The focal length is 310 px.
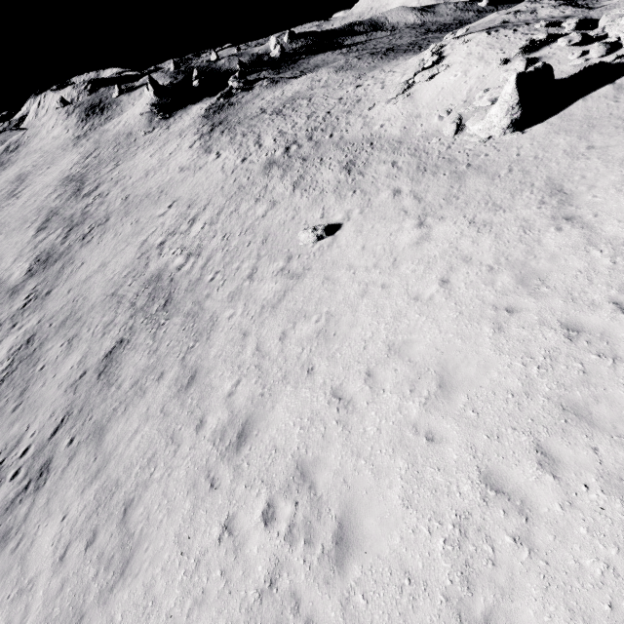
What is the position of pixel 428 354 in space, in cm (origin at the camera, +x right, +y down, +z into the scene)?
(320, 117, 857)

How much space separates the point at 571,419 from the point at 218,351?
11299 millimetres

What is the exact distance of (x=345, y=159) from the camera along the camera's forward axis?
2055 cm

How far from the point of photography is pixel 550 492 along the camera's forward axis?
539cm

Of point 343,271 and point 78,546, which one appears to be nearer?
point 78,546

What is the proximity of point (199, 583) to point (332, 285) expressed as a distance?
9.89 m

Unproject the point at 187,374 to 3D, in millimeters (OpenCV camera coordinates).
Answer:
(-5093, 2576, 12781)

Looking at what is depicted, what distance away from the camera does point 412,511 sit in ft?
20.2

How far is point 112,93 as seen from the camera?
76438mm

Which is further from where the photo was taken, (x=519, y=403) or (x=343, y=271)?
(x=343, y=271)

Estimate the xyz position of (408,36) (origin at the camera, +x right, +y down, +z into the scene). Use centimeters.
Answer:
(2166, -6213, 7038)

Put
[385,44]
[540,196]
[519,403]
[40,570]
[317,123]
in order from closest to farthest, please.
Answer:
[519,403] → [40,570] → [540,196] → [317,123] → [385,44]

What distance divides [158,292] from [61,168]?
158 ft

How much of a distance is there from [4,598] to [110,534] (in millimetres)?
3451

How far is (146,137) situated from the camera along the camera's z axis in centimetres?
4616

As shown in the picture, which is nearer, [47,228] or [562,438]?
[562,438]

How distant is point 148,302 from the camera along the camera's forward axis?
1845 cm

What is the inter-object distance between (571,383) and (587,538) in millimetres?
2818

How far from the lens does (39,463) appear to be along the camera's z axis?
487 inches

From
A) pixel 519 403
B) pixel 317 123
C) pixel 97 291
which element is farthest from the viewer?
pixel 317 123

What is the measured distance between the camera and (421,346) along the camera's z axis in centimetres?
885

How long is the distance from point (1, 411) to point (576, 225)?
82.8 feet

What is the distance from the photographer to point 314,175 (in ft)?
68.7
